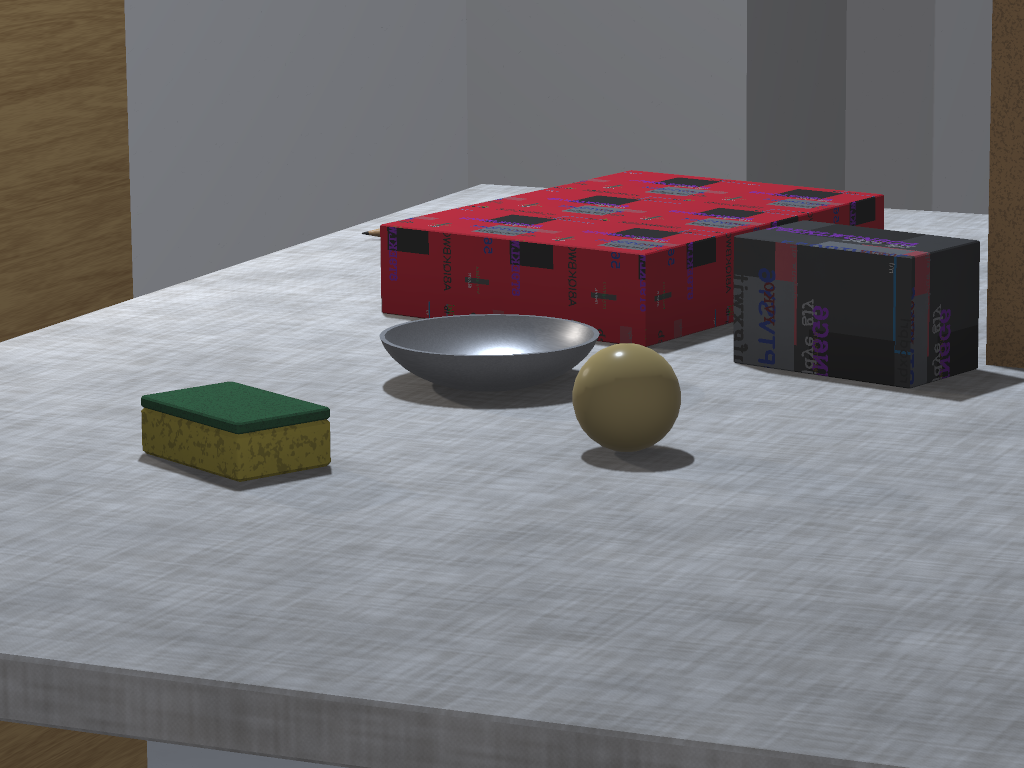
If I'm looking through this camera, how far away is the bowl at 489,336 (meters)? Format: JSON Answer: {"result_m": 2.14}
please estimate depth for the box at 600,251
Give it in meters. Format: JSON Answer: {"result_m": 2.19}
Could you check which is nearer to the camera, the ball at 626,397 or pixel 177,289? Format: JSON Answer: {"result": "ball at 626,397"}
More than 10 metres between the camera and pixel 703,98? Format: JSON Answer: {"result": false}
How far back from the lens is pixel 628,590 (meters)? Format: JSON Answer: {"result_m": 1.64}
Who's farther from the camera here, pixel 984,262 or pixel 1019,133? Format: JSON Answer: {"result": "pixel 984,262"}
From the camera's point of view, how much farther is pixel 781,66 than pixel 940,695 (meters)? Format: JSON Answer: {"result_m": 3.61}
